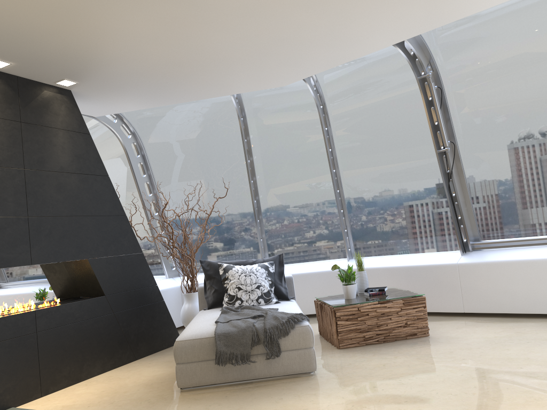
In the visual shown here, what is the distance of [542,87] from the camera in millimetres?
4957

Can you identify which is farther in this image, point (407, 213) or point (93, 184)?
point (407, 213)

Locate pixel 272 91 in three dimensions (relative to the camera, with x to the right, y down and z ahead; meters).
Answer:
(-0.02, -1.53, 6.37)

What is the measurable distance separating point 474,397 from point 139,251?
12.4 feet

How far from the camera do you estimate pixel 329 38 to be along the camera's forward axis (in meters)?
4.30

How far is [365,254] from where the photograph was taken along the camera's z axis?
6893mm

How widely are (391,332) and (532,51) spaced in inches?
127

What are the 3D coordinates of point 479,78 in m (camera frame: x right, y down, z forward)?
(2.30, -1.42, 5.29)

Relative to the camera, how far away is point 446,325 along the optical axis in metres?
5.18

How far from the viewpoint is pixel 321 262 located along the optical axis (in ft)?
22.6

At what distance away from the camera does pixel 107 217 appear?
507cm

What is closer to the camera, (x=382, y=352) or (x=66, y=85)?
(x=382, y=352)

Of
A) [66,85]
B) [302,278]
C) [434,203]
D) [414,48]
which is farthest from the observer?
[302,278]

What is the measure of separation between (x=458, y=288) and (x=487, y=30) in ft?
9.40

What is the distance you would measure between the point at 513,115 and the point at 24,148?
500 centimetres

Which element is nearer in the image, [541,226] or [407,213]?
[541,226]

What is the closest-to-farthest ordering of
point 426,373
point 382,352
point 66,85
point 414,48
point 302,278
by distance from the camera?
1. point 426,373
2. point 382,352
3. point 66,85
4. point 414,48
5. point 302,278

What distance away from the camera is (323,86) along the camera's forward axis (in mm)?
6275

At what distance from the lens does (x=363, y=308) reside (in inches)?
185

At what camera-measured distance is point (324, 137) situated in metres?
6.39

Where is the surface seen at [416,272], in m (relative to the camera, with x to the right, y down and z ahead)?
(1.77, 0.84, 5.86)

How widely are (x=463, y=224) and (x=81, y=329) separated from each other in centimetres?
448

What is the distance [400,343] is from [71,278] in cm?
344
